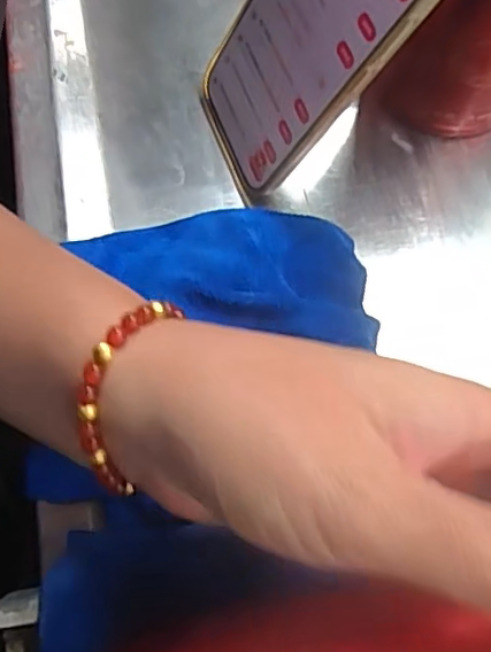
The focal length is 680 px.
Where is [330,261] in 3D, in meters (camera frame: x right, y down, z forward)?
(0.037, -0.029, 0.300)

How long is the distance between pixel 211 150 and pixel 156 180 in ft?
0.11

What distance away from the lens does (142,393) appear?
184 mm

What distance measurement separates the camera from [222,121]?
337 mm

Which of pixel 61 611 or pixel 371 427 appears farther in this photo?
pixel 61 611

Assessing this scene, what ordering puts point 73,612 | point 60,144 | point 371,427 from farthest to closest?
point 60,144 → point 73,612 → point 371,427

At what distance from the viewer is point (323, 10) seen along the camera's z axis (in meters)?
0.27

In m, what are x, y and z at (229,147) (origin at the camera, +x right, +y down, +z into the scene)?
(-0.008, -0.090, 0.336)

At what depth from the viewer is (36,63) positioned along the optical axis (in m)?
0.35

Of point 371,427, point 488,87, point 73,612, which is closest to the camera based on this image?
point 371,427

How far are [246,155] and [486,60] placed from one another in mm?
112

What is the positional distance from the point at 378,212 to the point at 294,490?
0.20 meters

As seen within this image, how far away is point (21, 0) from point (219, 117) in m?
0.14

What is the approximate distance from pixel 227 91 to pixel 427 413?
21.2 centimetres

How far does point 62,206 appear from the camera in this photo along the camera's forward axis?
325mm

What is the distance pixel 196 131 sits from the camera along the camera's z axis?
0.35 metres

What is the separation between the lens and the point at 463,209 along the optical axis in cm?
33.3

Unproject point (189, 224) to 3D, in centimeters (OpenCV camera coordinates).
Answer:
(-2.7, -4.8, 32.0)

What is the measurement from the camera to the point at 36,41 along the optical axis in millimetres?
353

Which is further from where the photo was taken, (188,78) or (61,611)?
(188,78)

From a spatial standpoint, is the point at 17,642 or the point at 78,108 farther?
the point at 78,108

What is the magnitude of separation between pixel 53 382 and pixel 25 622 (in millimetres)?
98

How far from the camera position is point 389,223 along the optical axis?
1.088ft
